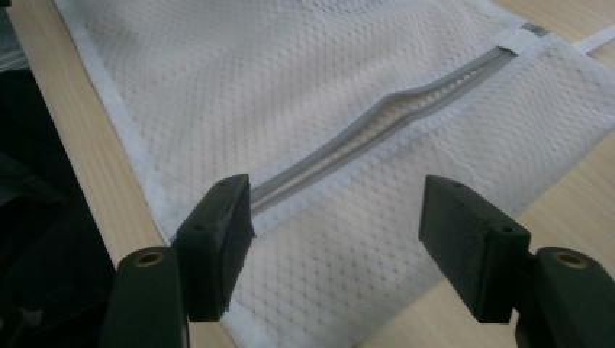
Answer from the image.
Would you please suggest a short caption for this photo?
White mesh zip bag beneath a robot gripper

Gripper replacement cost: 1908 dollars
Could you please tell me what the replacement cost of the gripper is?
1908 dollars

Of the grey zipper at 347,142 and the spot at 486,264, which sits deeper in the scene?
grey zipper at 347,142

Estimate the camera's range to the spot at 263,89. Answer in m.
0.203

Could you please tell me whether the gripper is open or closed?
The gripper is open, with a wide gap between its fingers.

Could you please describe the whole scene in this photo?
A white mesh bag with a grey zipper lies flat on a light wood surface. Two dark gripper fingers reach in from the bottom of the view, one on each side. A dark area is visible beyond the edge of the surface on the left.

